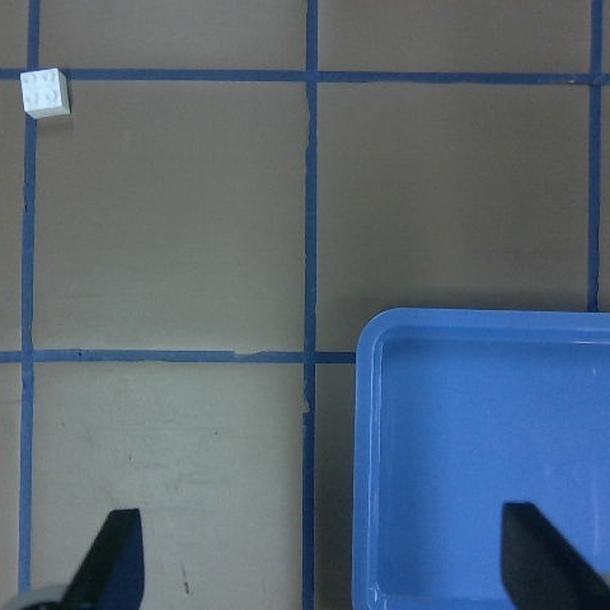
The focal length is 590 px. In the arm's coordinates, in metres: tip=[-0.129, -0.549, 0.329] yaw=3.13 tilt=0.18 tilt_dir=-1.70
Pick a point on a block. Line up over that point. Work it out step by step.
Block: pixel (43, 85)
Going straight down, the gripper lands at: (282, 402)
Gap right in the picture: about -0.189 m
Gap up in the picture: about 0.263 m
Picture right, in the arm's axes = (cos(yaw), sin(yaw)) = (cos(3.13), sin(3.13)) = (-1.000, 0.012)
Picture up, in the arm's axes = (-sin(yaw), cos(yaw)) = (-0.012, -1.000)
Move = gap right * picture right + gap up * picture up = -0.189 * (-1.000, 0.012) + 0.263 * (-0.012, -1.000) = (0.186, -0.265) m
Target = tip + move = (-0.129, -0.549) + (0.186, -0.265) = (0.057, -0.814) m
Length of the move = sqrt(0.186^2 + (-0.265)^2) = 0.324 m
Lined up to begin with (within 0.02 m)? 0.324 >= 0.02, so no
